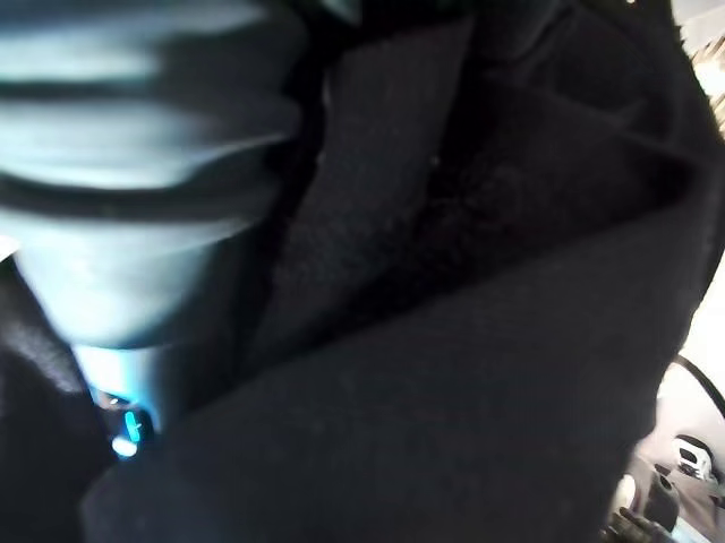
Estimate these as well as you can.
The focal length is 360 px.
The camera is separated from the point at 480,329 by 2.2 inches.
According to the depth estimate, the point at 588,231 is 2.4 inches from the camera.
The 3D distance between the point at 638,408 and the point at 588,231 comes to 1.2 inches.
